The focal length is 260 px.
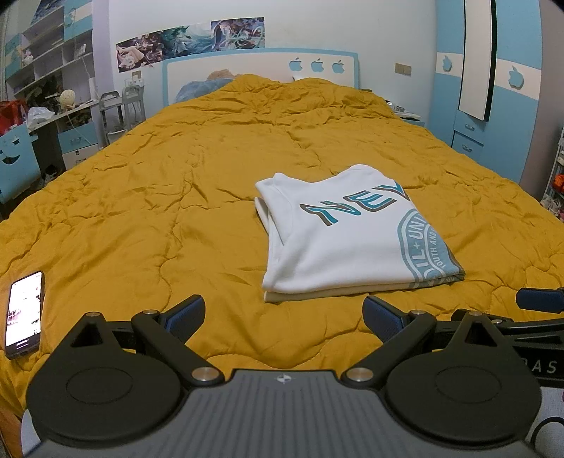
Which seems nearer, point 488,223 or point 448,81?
point 488,223

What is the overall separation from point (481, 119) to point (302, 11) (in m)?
1.648

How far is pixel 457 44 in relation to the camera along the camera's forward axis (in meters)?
1.420

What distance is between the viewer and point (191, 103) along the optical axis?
130.7 cm

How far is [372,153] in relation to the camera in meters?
0.724

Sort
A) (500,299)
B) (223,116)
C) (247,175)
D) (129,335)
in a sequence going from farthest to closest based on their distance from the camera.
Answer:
(223,116), (247,175), (500,299), (129,335)

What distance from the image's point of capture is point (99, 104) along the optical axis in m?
1.441

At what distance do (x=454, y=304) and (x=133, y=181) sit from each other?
2.281ft

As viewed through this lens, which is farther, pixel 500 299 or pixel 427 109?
pixel 427 109

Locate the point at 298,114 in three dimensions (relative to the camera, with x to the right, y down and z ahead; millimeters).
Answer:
(80, -606, 1228)

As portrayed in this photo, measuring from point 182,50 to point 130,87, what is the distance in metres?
0.535

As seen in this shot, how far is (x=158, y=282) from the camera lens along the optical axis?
0.281 meters

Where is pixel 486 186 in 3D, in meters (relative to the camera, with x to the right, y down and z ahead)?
(0.569, -0.134, 0.560)

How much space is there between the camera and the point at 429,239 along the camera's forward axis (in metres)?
0.304

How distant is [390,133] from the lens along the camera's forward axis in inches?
37.72

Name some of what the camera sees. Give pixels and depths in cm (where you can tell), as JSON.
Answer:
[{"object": "mustard-yellow quilt", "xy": [141, 197], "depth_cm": 50.2}, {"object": "phone", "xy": [25, 311]}, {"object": "cluttered counter", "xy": [71, 109]}, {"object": "blue wardrobe", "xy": [492, 88]}]

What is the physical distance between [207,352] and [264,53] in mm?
2193

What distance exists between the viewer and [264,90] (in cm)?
149.6
